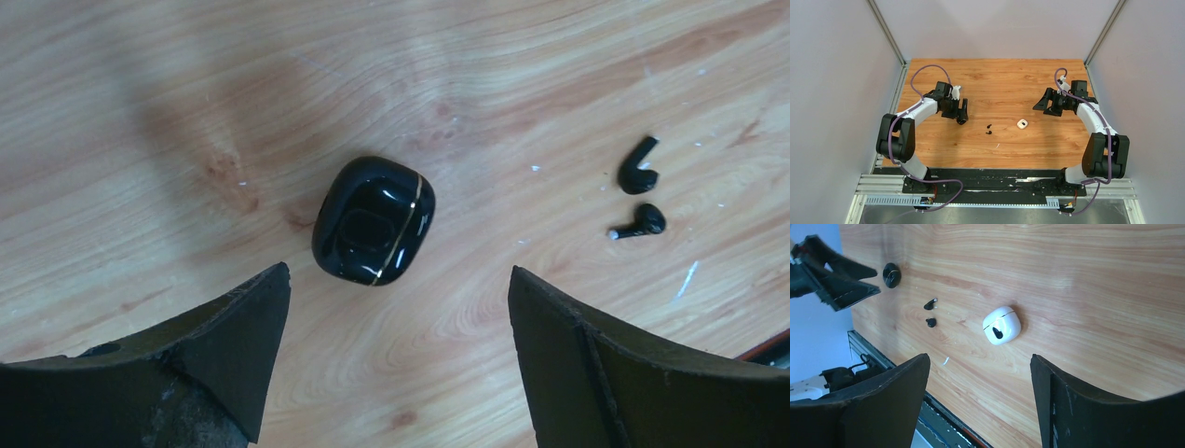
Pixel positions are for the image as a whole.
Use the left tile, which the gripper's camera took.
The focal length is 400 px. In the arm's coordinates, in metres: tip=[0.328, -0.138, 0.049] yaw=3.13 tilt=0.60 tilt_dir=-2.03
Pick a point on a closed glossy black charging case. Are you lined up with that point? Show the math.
Closed glossy black charging case: pixel (374, 220)
Where the gripper would land if it went straight down: (386, 256)
Error right in the image ≈ -0.004 m
Error up in the image ≈ 0.016 m
Image right, in the arm's axes = (cos(yaw), sin(yaw)) = (cos(3.13), sin(3.13)) = (-1.000, 0.012)
Image up, in the arm's axes = (-sin(yaw), cos(yaw)) = (-0.012, -1.000)
Move = error right · image right + error up · image up = -0.004 · (-1.000, 0.012) + 0.016 · (-0.012, -1.000) = (0.004, -0.016) m
New position = tip + move = (0.328, -0.138) + (0.004, -0.016) = (0.332, -0.154) m
Distance to move = √(0.004² + (-0.016)²) = 0.016 m
Lined up (within 0.02 m)? 0.016 < 0.02, so yes
